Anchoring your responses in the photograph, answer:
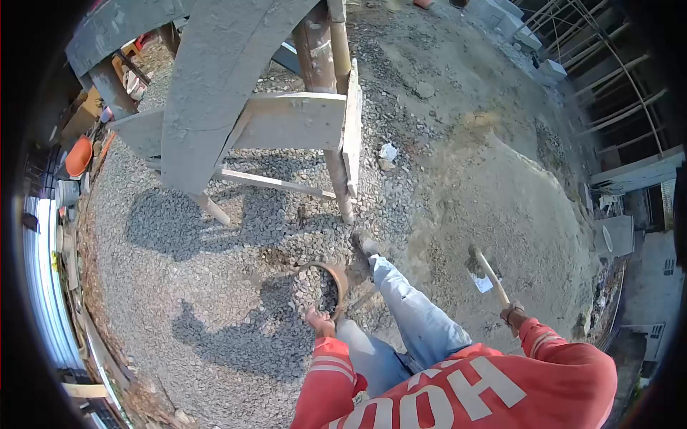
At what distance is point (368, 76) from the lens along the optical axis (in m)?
1.586

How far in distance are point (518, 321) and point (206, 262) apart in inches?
60.22

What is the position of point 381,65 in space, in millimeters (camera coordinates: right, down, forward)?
(226, -1359, 1615)

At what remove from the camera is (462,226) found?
1325mm

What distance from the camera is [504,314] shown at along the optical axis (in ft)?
1.736

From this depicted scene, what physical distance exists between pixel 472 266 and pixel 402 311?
57.2cm

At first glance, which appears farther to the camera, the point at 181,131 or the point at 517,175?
the point at 517,175

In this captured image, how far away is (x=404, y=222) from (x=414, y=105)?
1.008 metres

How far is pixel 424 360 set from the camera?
489mm

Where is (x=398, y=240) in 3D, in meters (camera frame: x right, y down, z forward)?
(0.271, 0.153, 1.391)

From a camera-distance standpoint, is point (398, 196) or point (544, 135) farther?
point (544, 135)

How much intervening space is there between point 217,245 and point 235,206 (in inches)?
10.99

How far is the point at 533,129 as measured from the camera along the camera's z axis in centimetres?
190.0

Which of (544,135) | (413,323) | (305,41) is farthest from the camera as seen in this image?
(544,135)

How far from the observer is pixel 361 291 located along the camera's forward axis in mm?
1312

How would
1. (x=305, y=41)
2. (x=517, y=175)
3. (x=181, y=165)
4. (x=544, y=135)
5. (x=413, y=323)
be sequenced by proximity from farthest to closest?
(x=544, y=135)
(x=517, y=175)
(x=413, y=323)
(x=181, y=165)
(x=305, y=41)

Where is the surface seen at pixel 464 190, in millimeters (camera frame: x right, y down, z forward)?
(746, -184, 1369)

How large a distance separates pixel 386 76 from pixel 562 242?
1902 mm

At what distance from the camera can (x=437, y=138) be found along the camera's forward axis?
5.125 ft

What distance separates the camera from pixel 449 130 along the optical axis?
160.0 cm

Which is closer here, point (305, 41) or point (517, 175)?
point (305, 41)

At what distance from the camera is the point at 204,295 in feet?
3.440

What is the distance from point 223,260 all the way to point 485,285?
1.523 metres
